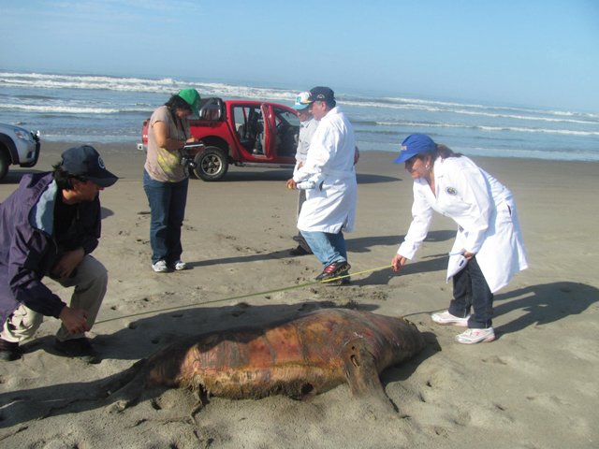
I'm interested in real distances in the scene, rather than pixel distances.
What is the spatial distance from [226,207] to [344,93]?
5053 centimetres

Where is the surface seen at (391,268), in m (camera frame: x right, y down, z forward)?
(1.03, 0.50, 6.55)

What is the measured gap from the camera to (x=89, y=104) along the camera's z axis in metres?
25.7

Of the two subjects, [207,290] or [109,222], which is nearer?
[207,290]

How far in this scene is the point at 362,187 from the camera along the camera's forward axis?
471 inches

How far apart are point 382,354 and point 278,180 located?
9016 millimetres

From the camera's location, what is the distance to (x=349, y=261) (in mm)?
6855

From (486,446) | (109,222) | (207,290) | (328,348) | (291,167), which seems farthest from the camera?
(291,167)

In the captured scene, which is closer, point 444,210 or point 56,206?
point 56,206

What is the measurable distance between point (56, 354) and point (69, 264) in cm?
74

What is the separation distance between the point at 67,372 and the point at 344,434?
1919 millimetres

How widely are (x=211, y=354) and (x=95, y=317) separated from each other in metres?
1.19

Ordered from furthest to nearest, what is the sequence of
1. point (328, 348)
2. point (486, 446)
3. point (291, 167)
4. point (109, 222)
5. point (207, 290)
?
point (291, 167), point (109, 222), point (207, 290), point (328, 348), point (486, 446)

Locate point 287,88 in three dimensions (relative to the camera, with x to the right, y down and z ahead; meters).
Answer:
(-1.17, -13.62, 58.44)

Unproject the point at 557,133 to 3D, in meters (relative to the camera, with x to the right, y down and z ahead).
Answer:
(14.50, -5.13, 32.88)

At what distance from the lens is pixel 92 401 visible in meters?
3.61

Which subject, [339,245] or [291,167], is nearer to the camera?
[339,245]

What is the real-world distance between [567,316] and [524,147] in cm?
2026

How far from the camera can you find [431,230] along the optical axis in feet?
28.0

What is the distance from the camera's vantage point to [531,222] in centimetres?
914

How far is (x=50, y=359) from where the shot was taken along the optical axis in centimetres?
411

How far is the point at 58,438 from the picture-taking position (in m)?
3.22

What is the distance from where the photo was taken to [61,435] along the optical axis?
3.25m
